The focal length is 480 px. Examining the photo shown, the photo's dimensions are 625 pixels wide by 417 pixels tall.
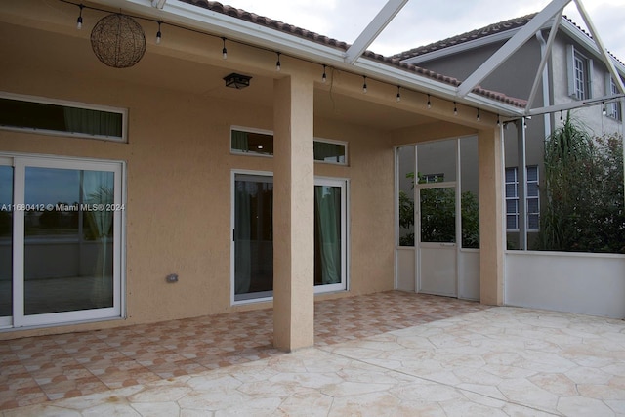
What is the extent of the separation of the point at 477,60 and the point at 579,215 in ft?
14.0

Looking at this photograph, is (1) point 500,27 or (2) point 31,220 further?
(1) point 500,27

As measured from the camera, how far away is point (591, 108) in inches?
422

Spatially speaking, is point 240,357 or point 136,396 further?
point 240,357

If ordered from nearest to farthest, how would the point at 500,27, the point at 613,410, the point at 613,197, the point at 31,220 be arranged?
the point at 613,410
the point at 31,220
the point at 613,197
the point at 500,27

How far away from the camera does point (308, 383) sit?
3.95 meters

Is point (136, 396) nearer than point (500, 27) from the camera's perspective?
Yes

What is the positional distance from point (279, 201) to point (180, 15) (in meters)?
2.02

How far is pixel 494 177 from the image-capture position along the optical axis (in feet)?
25.6

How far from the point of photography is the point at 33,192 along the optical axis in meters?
5.56

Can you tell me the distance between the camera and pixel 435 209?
8.91m

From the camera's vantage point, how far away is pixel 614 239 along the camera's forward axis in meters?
7.65

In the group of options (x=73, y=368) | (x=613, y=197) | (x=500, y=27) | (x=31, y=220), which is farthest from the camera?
(x=500, y=27)

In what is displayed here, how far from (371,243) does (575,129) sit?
166 inches

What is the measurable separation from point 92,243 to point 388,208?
17.7ft

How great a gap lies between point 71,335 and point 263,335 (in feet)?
7.17

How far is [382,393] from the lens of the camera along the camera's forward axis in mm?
3730

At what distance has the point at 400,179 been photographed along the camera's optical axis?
10.5 meters

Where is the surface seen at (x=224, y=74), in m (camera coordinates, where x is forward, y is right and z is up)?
(5.79, -1.06, 1.60)

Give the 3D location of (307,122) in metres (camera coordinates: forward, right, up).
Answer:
(5.15, -0.06, 0.92)

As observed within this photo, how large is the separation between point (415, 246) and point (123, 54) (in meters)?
6.63

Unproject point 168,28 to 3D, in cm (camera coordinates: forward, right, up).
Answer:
(425, -127, 158)

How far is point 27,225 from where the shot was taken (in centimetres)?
548
